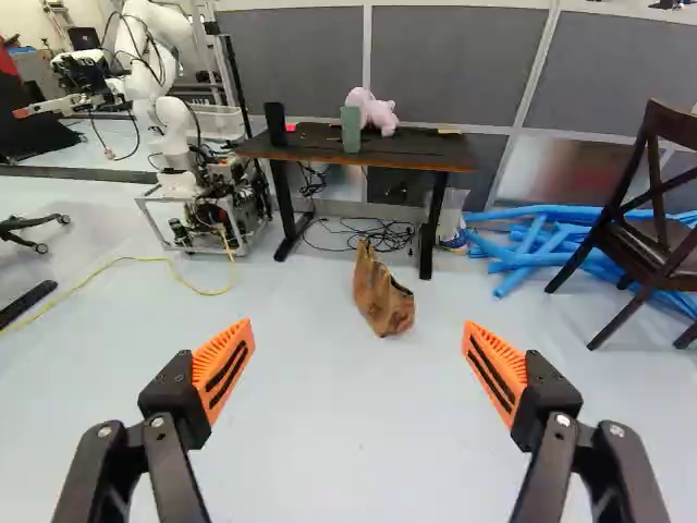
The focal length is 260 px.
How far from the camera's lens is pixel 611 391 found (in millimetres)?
1000

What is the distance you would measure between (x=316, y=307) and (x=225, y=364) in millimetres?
1205

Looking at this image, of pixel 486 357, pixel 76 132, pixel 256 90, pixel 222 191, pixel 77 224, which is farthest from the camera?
pixel 76 132

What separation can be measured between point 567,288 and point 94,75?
2.259m

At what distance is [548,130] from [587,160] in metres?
0.325

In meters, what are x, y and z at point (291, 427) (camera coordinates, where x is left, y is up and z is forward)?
(0.236, -0.544, 0.910)

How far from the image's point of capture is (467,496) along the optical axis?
767 millimetres

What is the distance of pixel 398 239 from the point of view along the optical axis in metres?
1.790

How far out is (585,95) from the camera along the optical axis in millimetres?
1303

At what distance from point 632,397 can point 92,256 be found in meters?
2.920

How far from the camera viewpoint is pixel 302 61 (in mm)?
1451

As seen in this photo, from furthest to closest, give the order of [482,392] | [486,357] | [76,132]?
[76,132] > [482,392] > [486,357]

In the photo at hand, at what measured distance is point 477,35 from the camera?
4.013 feet

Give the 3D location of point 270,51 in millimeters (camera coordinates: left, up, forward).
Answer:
(496, 1242, 1445)

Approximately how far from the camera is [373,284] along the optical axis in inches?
46.10

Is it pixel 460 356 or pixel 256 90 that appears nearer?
pixel 460 356

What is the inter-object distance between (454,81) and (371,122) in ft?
1.622

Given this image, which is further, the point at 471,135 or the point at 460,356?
the point at 471,135

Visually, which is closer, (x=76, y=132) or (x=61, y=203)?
(x=61, y=203)

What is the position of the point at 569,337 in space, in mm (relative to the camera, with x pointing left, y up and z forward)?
(-971, -300, 1192)

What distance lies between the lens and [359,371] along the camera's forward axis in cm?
107.2

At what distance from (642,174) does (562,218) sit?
0.495 metres

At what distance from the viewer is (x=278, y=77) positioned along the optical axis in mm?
1522
